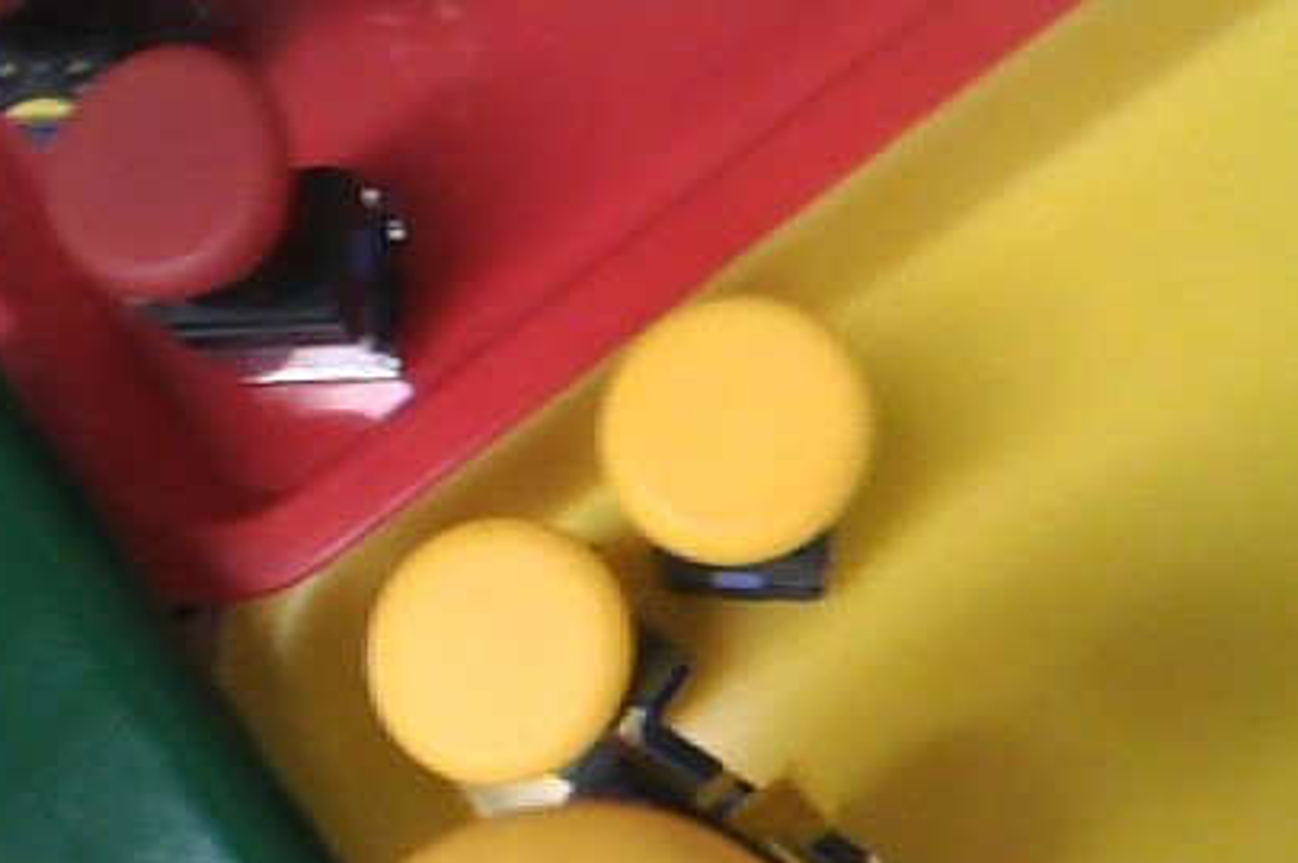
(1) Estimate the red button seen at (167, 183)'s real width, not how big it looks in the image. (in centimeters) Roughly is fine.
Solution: approximately 4 centimeters
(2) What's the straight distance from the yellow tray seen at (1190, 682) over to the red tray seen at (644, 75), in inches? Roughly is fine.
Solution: approximately 6 inches
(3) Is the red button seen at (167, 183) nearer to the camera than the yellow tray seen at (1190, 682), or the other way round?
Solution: the red button
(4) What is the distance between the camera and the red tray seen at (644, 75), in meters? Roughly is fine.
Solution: approximately 0.30 meters
